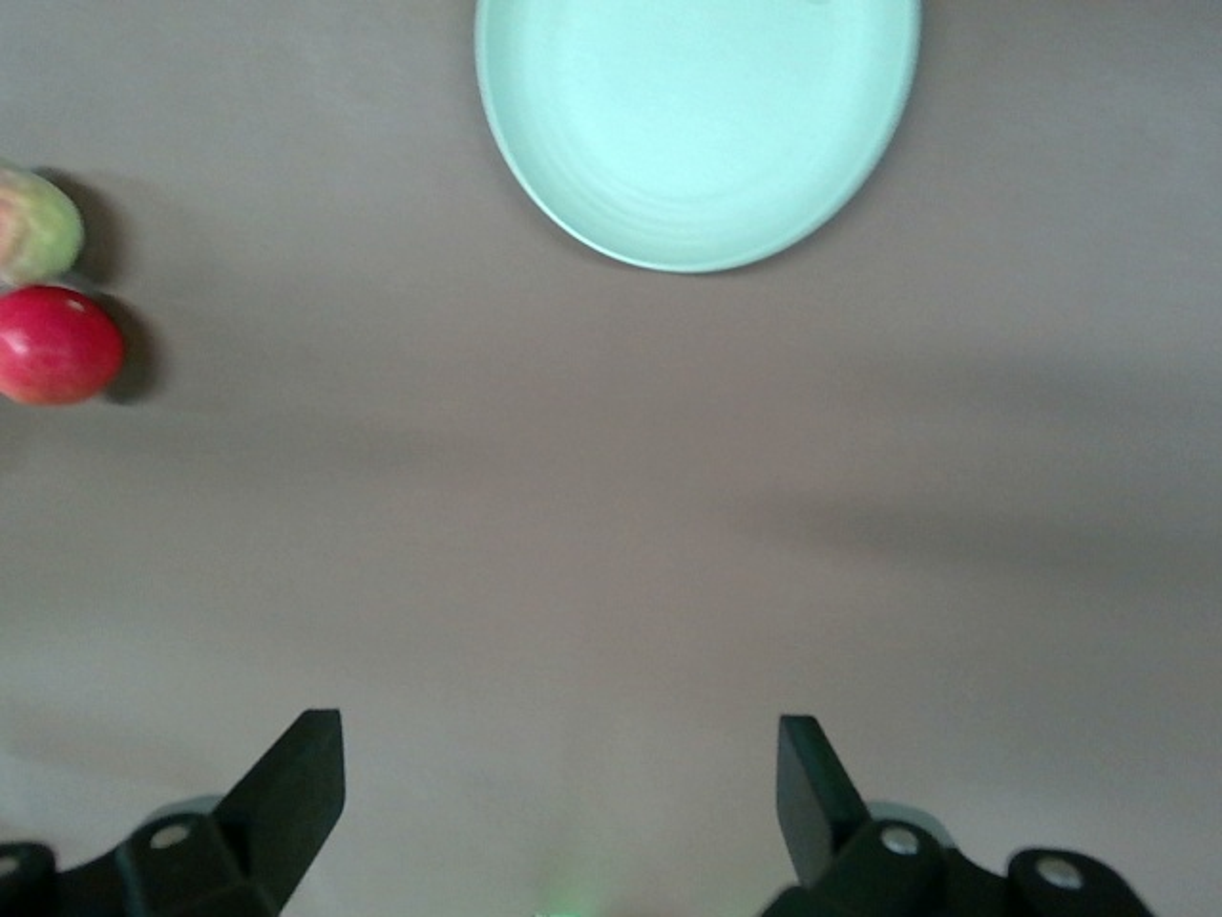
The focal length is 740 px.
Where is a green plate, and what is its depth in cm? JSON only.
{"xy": [690, 134], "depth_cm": 41.3}
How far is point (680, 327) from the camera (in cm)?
45.3
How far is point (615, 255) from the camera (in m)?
0.42
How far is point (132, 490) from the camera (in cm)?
55.5
